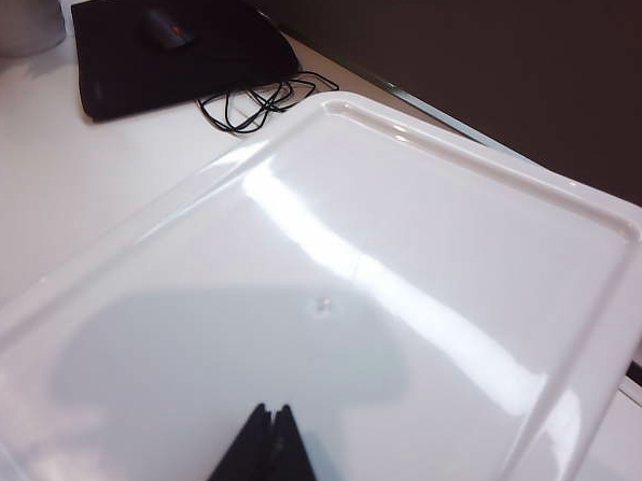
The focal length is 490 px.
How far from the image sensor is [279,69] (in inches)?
24.97

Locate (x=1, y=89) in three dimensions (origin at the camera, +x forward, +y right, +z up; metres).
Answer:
(0.674, -0.440, 0.208)

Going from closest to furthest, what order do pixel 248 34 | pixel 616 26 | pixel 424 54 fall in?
pixel 616 26
pixel 424 54
pixel 248 34

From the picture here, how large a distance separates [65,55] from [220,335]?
0.766 m

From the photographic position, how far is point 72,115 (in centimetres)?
62.3

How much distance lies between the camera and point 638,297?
0.123 metres

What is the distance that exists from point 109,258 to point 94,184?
0.445 m

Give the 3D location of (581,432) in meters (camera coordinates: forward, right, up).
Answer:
(0.104, 0.055, -0.040)

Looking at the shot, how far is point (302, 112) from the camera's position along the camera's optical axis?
0.583 ft

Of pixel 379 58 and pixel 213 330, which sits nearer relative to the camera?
pixel 213 330

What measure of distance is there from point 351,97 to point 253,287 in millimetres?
90

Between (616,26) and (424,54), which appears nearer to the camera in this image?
(616,26)

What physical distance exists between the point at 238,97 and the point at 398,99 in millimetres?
203

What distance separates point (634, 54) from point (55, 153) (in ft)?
1.915

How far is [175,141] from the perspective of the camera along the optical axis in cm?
57.8

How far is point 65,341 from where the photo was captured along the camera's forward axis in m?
0.120

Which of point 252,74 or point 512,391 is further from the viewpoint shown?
point 252,74

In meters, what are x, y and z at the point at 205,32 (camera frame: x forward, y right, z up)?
(0.694, -0.164, 0.295)

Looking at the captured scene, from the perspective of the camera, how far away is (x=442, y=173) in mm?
156

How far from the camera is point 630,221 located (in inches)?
5.37

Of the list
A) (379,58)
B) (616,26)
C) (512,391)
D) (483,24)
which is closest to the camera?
(512,391)

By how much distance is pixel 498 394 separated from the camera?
0.358 ft

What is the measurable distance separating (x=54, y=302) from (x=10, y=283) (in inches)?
15.24
